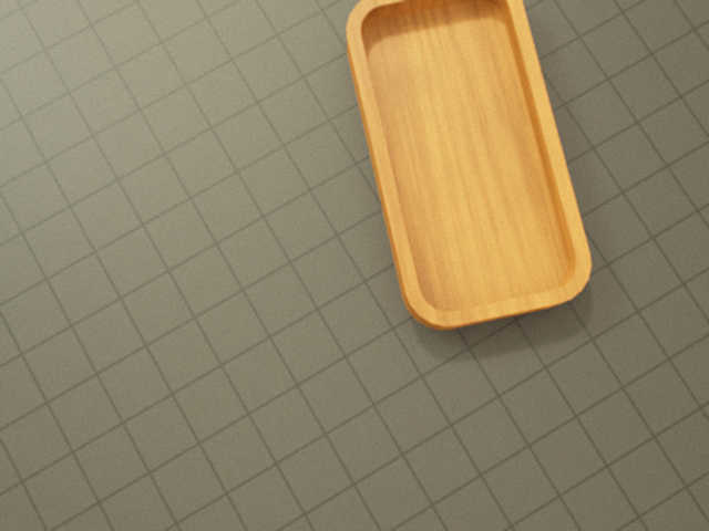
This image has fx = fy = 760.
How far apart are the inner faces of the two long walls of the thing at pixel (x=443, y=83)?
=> roughly 2.6 in
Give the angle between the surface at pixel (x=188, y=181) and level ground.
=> roughly 0 degrees
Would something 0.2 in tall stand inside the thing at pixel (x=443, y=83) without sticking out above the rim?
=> yes
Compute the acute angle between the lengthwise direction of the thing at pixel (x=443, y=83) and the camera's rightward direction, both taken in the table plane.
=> roughly 78 degrees
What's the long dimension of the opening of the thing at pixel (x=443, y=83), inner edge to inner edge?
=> roughly 5.3 in
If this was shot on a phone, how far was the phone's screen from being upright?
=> roughly 81 degrees
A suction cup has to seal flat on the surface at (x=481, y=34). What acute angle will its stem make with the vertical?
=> roughly 0 degrees
